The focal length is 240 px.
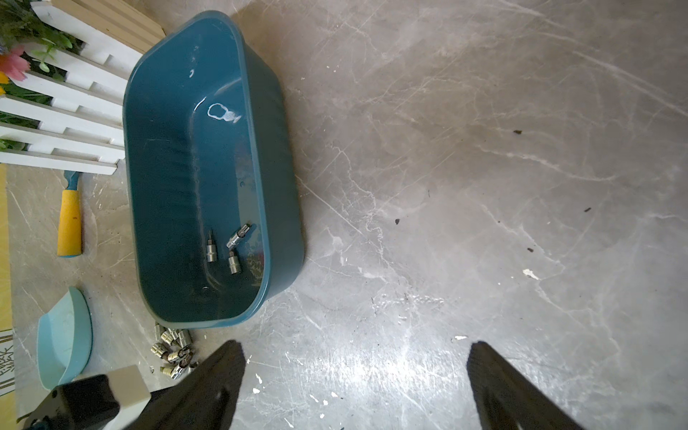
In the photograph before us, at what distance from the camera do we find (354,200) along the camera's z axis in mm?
226

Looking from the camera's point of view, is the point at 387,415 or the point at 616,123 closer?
the point at 616,123

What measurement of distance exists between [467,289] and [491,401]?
11.6cm

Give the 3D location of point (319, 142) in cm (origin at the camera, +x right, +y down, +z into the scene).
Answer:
(-3.0, -6.7, 24.1)

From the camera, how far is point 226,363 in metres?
0.09

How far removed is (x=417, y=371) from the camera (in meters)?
0.20

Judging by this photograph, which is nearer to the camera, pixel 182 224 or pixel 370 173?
pixel 370 173

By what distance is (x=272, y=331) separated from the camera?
0.26 m

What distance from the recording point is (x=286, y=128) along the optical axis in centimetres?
25.1

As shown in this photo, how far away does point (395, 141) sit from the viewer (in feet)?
0.70

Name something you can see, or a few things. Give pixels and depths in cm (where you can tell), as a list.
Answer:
- pale blue scoop (66, 334)
- storage box (283, 186): 21.6 cm

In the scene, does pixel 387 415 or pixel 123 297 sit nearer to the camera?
pixel 387 415

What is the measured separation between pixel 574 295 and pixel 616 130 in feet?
0.35

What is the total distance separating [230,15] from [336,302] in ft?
1.10

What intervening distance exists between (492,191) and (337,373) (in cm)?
20.3

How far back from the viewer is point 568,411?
165mm

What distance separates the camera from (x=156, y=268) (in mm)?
246

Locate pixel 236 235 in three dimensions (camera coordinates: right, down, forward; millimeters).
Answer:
(-124, 21, 265)
